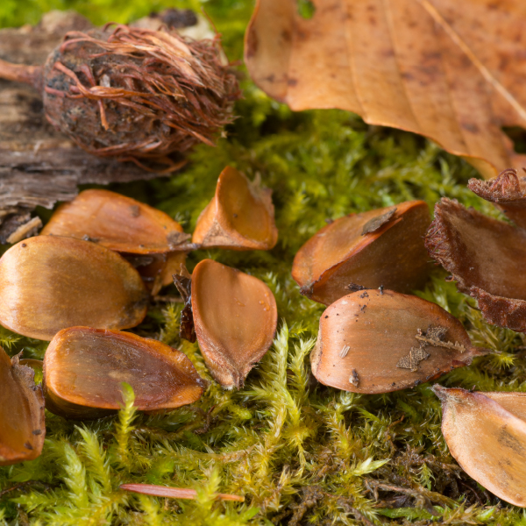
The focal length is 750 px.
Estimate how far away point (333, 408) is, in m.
0.073
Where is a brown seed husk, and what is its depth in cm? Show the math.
Location: (138, 92)
Endpoints: (44, 85), (235, 99)
Apparent size = √((235 − 44)² + (99 − 85)²) = 192 px
Physical size ≈ 2.1 cm
Depth = focal length × physical size ÷ apparent size = 750 × 2.1 ÷ 192 = 8.2 cm
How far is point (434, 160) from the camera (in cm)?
9.8
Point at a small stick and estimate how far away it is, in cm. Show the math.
Location: (174, 492)
Endpoints: (120, 486), (244, 499)
Apparent size = √((244 − 120)² + (499 − 486)²) = 125 px
Physical size ≈ 1.1 cm
Depth = focal length × physical size ÷ apparent size = 750 × 1.1 ÷ 125 = 6.6 cm
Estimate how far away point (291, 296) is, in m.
0.082
